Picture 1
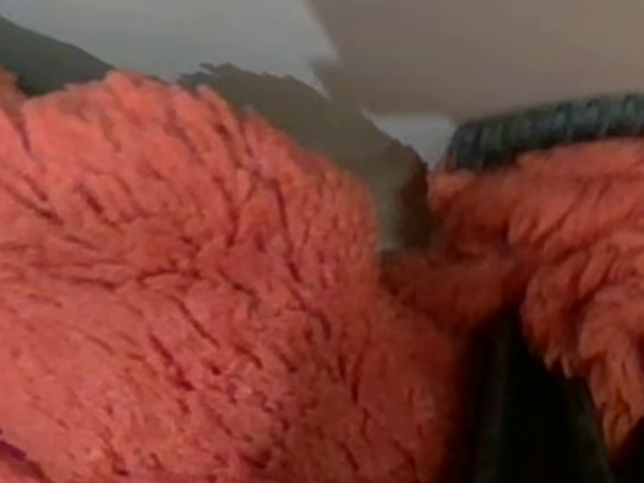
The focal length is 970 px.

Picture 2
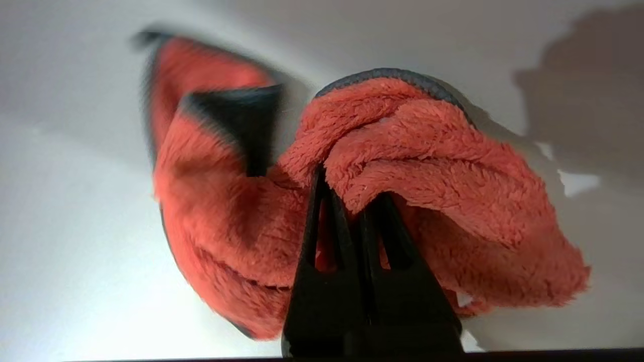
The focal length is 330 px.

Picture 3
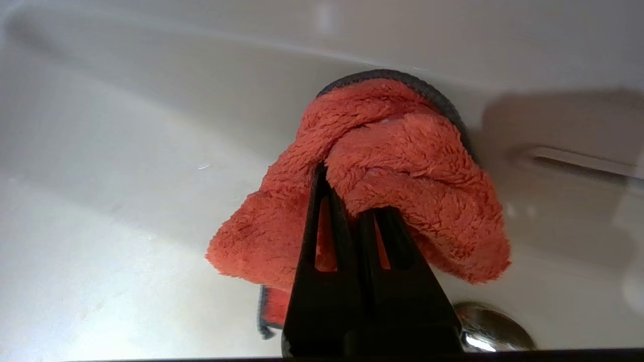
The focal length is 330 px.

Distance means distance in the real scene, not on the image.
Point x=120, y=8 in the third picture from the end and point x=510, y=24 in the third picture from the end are 48 mm apart.
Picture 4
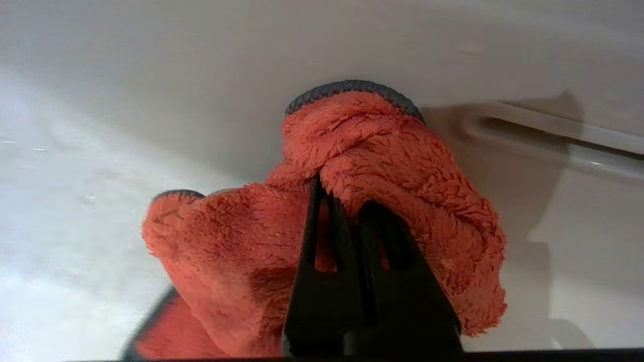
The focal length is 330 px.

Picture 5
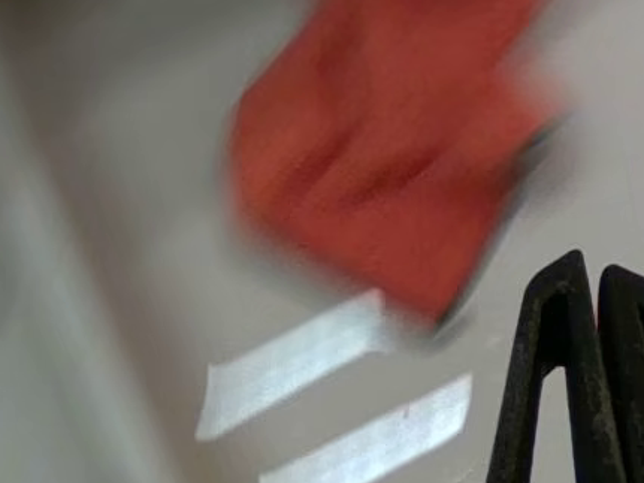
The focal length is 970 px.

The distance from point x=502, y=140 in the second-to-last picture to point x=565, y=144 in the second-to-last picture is 24 mm.
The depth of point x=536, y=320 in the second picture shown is 161 mm.
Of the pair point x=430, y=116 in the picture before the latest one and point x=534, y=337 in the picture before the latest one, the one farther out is point x=534, y=337 in the picture before the latest one.
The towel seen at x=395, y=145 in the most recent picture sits 394 mm from the camera.
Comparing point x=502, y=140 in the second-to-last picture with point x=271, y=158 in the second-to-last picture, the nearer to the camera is point x=502, y=140 in the second-to-last picture.
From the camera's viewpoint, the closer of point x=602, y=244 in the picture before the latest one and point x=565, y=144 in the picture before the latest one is point x=565, y=144 in the picture before the latest one.
